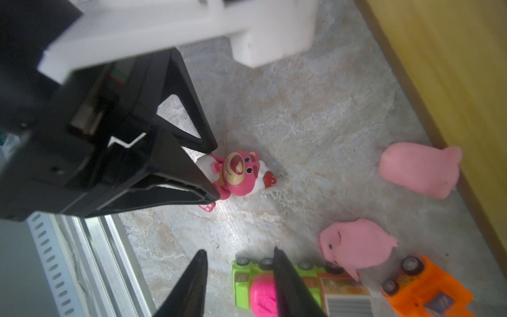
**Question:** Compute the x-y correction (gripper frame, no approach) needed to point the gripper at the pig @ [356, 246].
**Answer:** Right by 8.4 centimeters, down by 2.1 centimeters

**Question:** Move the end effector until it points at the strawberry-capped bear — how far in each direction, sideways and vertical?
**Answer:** Left by 0.0 centimeters, up by 1.5 centimeters

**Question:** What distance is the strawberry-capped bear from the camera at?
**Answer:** 13.7 centimeters

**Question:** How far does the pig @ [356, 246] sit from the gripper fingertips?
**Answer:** 8.9 centimeters

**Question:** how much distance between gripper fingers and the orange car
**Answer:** 13.3 centimeters

